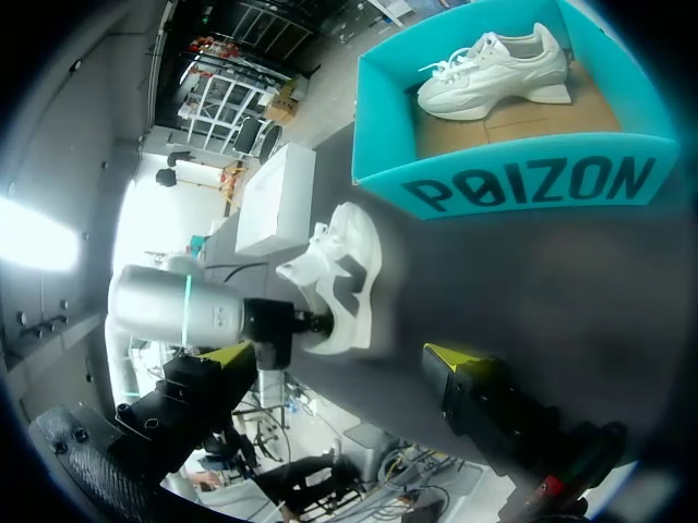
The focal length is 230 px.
depth order the spot at pixel (470,274) vs the spot at pixel (250,232) - farther = The spot at pixel (250,232)
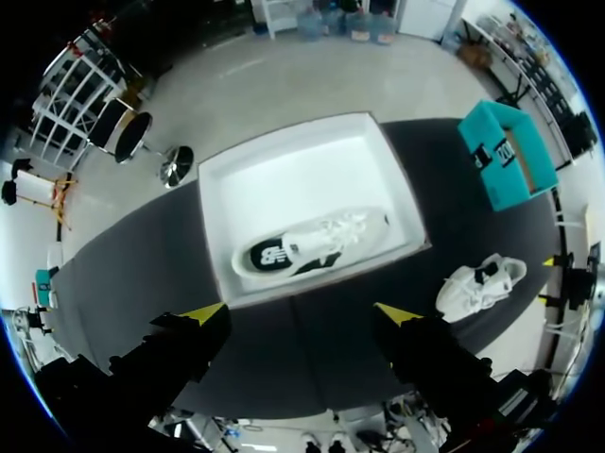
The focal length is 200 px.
depth order the spot at pixel (273,69) vs the spot at pixel (253,382) - farther = The spot at pixel (273,69)
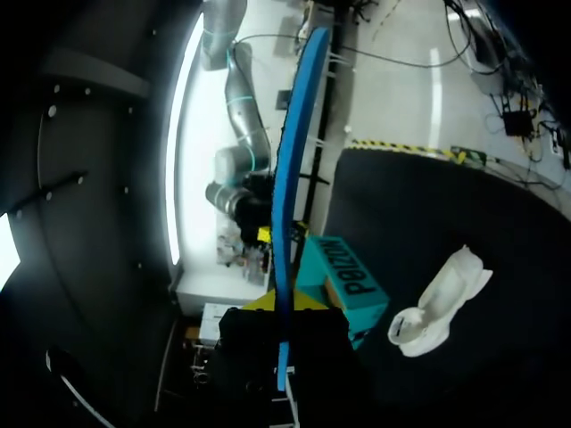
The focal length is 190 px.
depth order the spot at pixel (273,86) vs the spot at pixel (363,341) - farther = The spot at pixel (273,86)
